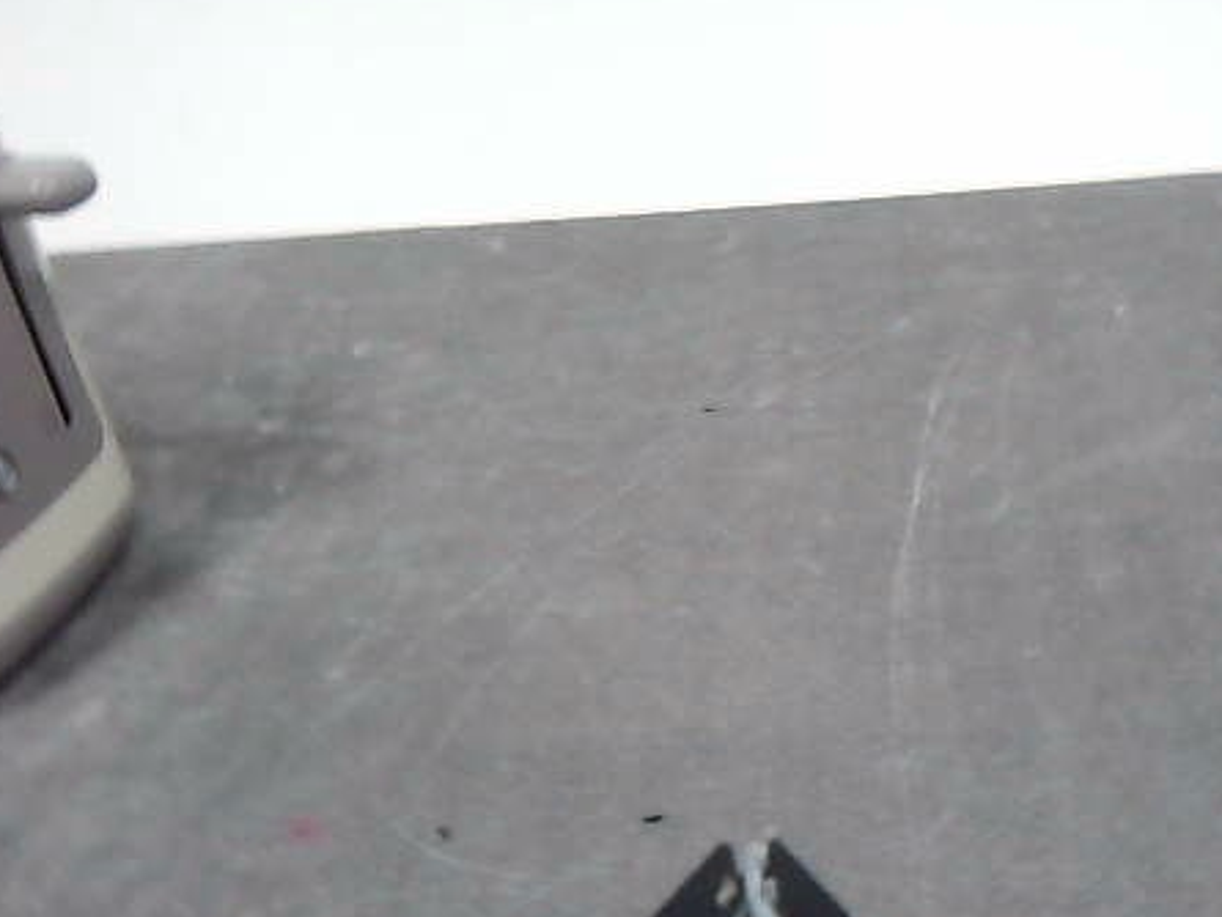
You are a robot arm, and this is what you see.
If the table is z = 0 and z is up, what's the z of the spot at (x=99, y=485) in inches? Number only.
1.4
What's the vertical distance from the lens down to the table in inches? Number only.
8.4
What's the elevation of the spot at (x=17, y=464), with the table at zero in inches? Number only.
2.4
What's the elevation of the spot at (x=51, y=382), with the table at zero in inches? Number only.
2.8
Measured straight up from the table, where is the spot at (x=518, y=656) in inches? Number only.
0.0
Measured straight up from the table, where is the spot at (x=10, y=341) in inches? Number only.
3.6
